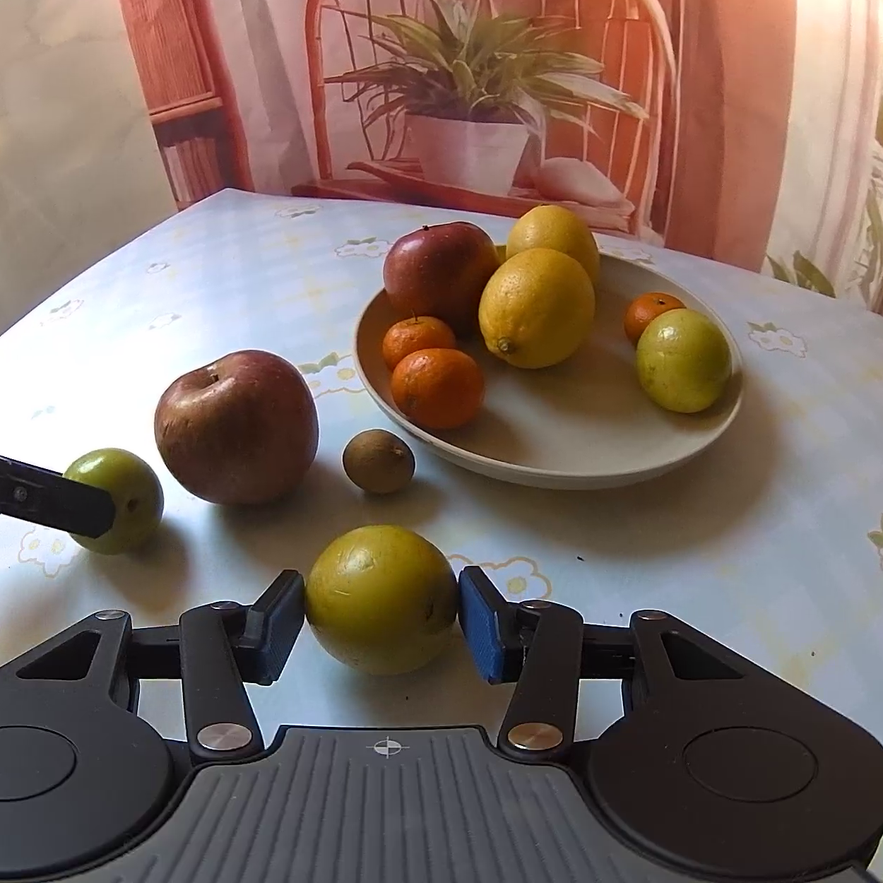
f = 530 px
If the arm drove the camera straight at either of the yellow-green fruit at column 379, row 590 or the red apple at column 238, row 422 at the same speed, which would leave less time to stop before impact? the yellow-green fruit
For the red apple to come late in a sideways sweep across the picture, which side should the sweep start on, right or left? right
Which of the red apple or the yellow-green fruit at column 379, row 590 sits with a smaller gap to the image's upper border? the red apple
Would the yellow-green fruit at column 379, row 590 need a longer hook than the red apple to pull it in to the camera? no
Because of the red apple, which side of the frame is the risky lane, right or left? left
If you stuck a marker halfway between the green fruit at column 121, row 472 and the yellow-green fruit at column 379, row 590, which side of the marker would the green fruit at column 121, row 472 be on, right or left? left
